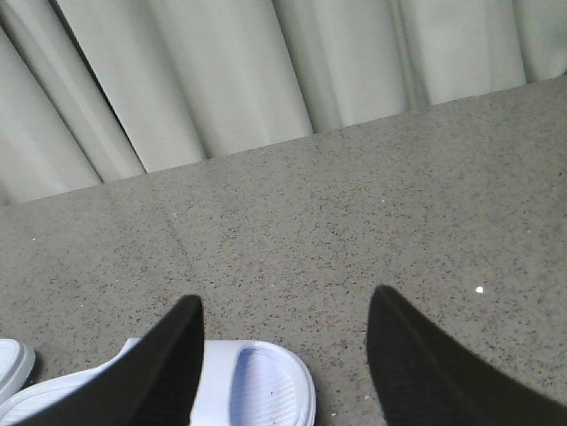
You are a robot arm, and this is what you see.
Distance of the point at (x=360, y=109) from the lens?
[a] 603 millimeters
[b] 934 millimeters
[a] 603 millimeters
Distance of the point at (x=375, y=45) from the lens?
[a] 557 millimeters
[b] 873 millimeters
[a] 557 millimeters
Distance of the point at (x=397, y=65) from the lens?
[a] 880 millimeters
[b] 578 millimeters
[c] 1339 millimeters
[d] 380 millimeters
[b] 578 millimeters
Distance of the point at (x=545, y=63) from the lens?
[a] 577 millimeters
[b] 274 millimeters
[a] 577 millimeters
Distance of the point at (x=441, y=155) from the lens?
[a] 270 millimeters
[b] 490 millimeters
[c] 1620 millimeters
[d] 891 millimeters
[b] 490 millimeters
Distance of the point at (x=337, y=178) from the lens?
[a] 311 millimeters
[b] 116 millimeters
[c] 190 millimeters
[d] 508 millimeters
[d] 508 millimeters
